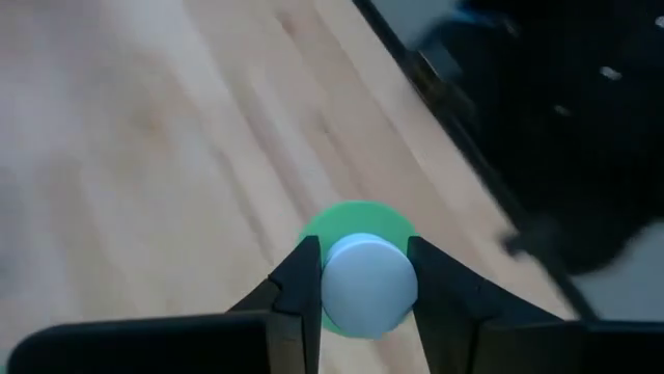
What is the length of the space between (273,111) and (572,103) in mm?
338

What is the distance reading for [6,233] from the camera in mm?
343

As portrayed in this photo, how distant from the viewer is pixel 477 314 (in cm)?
6.1

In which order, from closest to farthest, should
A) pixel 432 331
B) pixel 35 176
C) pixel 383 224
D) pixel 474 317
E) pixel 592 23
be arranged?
pixel 474 317, pixel 432 331, pixel 383 224, pixel 35 176, pixel 592 23

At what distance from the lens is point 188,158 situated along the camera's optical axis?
364mm

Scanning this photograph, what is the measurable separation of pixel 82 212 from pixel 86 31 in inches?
8.97

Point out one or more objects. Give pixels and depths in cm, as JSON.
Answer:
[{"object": "white cap", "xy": [369, 286], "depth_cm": 9.3}]

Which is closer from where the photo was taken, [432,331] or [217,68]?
[432,331]

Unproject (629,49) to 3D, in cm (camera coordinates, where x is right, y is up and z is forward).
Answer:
(35.2, 16.8, 39.8)

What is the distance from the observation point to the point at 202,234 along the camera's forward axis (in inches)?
13.51

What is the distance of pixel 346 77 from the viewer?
389 millimetres

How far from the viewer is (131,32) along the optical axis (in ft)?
1.331

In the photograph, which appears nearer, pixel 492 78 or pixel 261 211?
pixel 261 211

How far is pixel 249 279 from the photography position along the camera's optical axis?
331mm

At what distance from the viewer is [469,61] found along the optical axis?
39.2 centimetres

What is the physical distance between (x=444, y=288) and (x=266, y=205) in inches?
11.58

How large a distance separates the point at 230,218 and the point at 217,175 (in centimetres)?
5.1

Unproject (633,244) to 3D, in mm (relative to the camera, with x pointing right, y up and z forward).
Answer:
(307, -56, 342)
